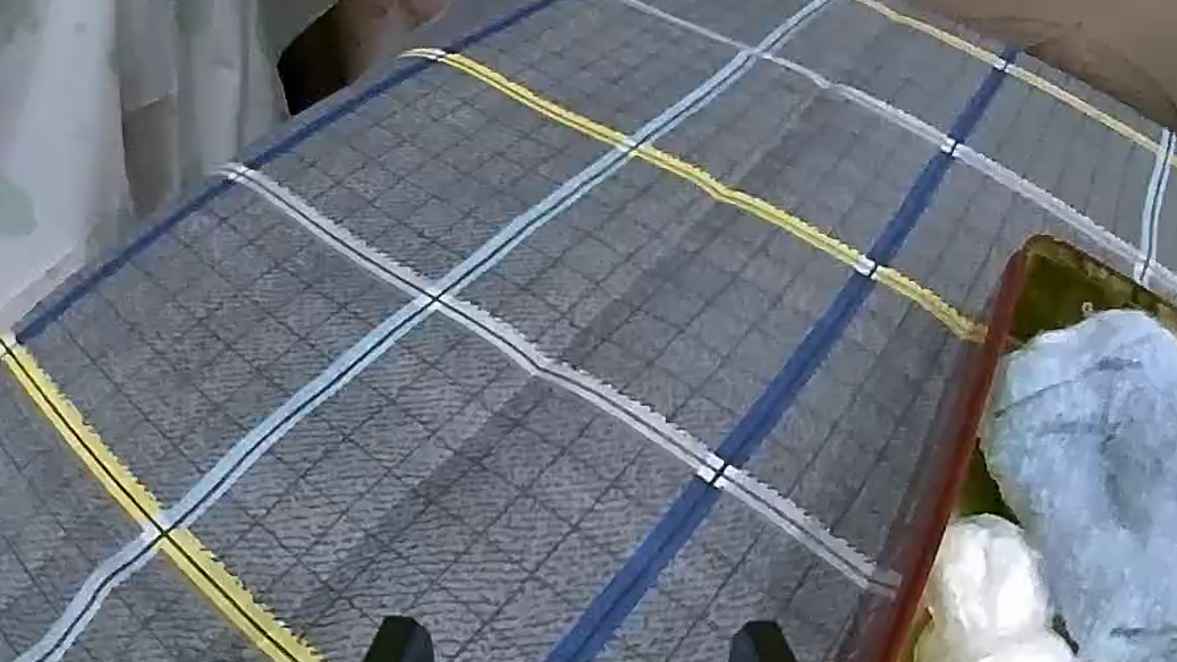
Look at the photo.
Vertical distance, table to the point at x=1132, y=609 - 50 millimetres
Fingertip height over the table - 58 millimetres
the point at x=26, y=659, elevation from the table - 0 millimetres
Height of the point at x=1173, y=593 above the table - 55 millimetres
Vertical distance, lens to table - 184 millimetres
